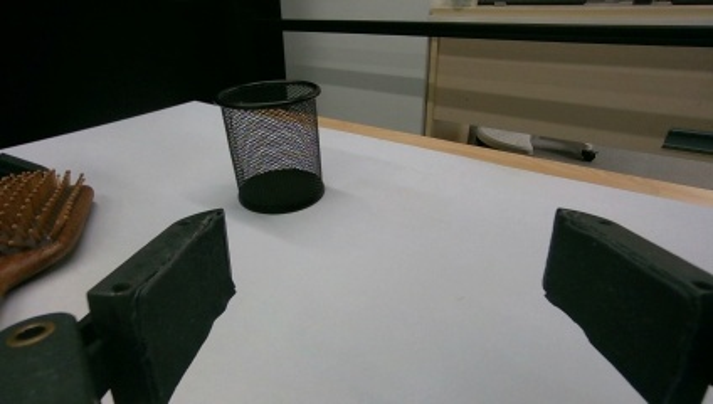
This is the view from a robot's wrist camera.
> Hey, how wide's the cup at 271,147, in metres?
0.076m wide.
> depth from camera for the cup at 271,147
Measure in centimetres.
The cup at 271,147 sits about 29.8cm away.
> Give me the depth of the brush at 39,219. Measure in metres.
Maybe 0.267m.
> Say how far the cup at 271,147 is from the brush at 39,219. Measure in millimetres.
approx 176mm
